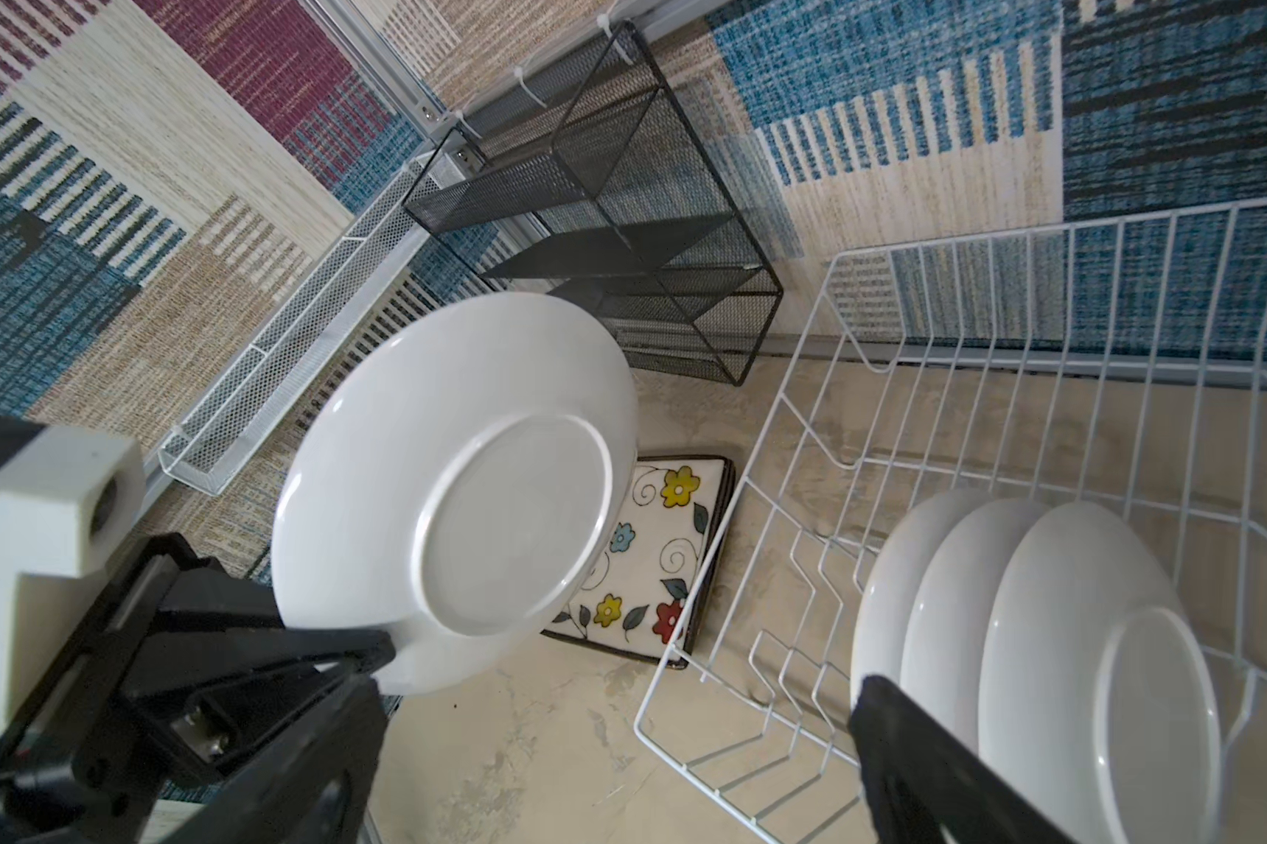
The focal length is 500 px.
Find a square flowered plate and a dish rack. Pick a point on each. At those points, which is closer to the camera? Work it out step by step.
Square flowered plate: pixel (619, 614), depth ≈ 52.7 cm
Dish rack: pixel (1105, 363), depth ≈ 40.7 cm
Comparison: 40.7 < 52.7
Answer: dish rack
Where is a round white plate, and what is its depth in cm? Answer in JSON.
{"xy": [466, 455], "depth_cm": 20.6}
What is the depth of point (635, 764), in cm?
47.1
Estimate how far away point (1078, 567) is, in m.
0.239
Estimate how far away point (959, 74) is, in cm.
34.3
